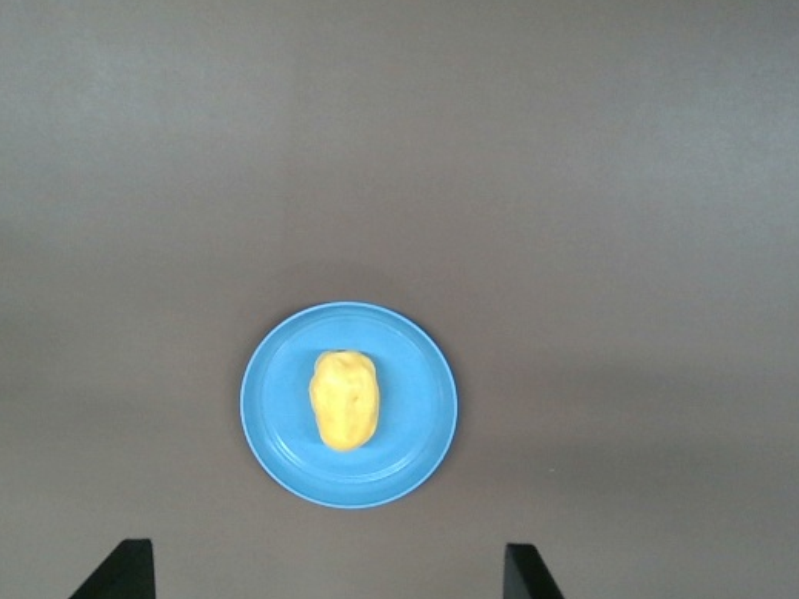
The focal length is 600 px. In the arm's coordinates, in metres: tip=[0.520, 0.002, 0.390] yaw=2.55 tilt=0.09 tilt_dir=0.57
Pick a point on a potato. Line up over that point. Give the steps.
Potato: at (347, 401)
Going straight down, the gripper lands at: (372, 321)
Offset right in the image ≈ -0.021 m
Offset up in the image ≈ -0.061 m
Image right, in the arm's axes = (cos(yaw), sin(yaw)) = (cos(2.55), sin(2.55)) = (-0.830, 0.558)
Image up, in the arm's axes = (-sin(yaw), cos(yaw)) = (-0.558, -0.830)
Move = offset right · image right + offset up · image up = -0.021 · (-0.830, 0.558) + (-0.061) · (-0.558, -0.830) = (0.051, 0.039) m
New position = tip + move = (0.520, 0.002) + (0.051, 0.039) = (0.571, 0.041) m
Distance to move = √(0.051² + 0.039²) = 0.064 m
Lined up already (within 0.02 m)? 0.064 ≥ 0.02, so no
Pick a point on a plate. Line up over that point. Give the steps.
Plate: at (424, 431)
Going straight down, the gripper lands at: (372, 321)
Offset right in the image ≈ 0.048 m
Offset up in the image ≈ -0.107 m
Image right, in the arm's axes = (cos(yaw), sin(yaw)) = (cos(2.55), sin(2.55)) = (-0.830, 0.558)
Image up, in the arm's axes = (-sin(yaw), cos(yaw)) = (-0.558, -0.830)
Move = offset right · image right + offset up · image up = 0.048 · (-0.830, 0.558) + (-0.107) · (-0.558, -0.830) = (0.020, 0.116) m
New position = tip + move = (0.520, 0.002) + (0.020, 0.116) = (0.540, 0.118) m
Distance to move = √(0.020² + 0.116²) = 0.118 m
Lined up already (within 0.02 m)? 0.118 ≥ 0.02, so no
